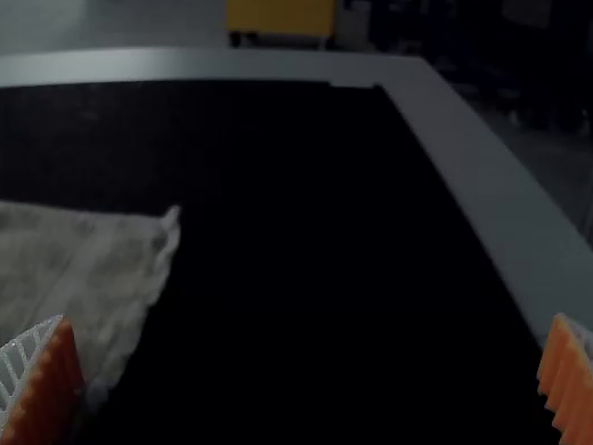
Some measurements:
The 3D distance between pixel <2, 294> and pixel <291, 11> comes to 294.3cm.
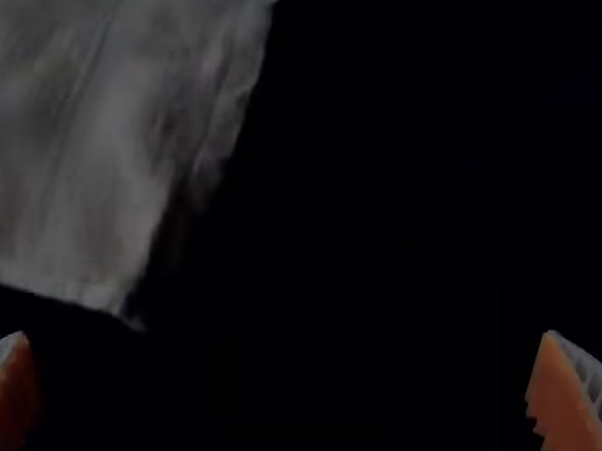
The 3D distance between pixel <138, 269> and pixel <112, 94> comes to 8.5cm.
